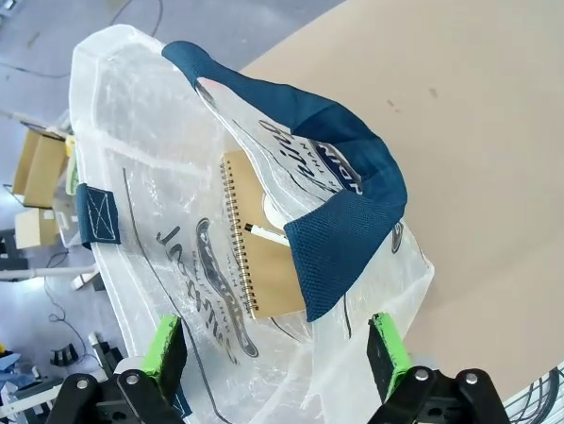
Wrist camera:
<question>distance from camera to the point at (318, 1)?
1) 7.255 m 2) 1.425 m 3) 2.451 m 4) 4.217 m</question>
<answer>2)</answer>
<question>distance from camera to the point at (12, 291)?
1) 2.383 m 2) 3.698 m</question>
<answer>1)</answer>
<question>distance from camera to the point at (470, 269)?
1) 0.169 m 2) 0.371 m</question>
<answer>2)</answer>
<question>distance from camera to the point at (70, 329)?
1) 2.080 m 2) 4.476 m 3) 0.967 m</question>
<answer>1)</answer>
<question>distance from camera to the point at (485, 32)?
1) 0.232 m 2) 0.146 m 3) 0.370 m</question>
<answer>3)</answer>
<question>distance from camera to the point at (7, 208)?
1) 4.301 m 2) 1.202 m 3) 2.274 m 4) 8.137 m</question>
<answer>3)</answer>
